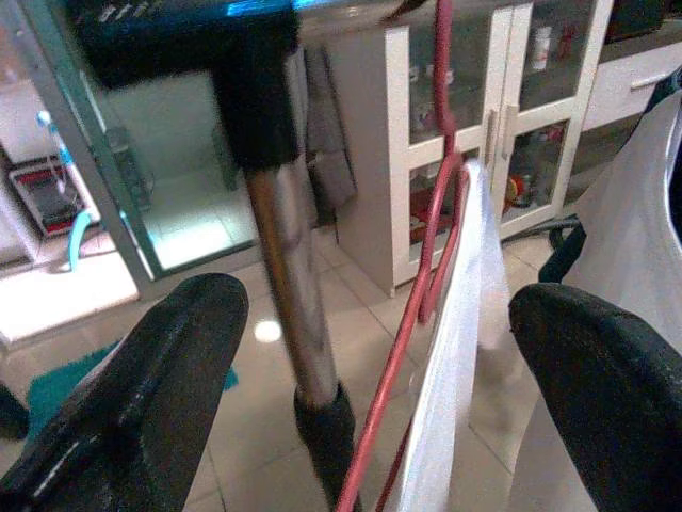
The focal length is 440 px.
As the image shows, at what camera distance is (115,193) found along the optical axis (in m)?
1.18

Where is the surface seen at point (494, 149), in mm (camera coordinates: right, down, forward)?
(405, -278, 1157)

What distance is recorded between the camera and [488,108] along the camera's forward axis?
108.1 centimetres

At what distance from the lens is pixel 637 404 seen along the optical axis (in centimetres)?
6.3

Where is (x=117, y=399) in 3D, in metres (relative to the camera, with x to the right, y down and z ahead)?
(-0.032, 0.021, 0.062)

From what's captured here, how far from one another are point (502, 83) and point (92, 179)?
1.06 m

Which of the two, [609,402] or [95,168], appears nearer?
[609,402]

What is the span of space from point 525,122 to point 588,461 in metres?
1.24

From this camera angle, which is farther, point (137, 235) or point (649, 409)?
point (137, 235)

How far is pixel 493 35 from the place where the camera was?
3.216ft

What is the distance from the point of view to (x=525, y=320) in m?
0.10

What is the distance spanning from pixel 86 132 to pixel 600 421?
124.1 centimetres

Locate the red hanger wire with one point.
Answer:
(388,373)

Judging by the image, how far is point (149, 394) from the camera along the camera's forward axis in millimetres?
62

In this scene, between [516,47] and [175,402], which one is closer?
[175,402]

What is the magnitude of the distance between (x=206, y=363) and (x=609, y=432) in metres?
0.07

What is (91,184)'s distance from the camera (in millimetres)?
1114

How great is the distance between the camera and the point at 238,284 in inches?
4.14
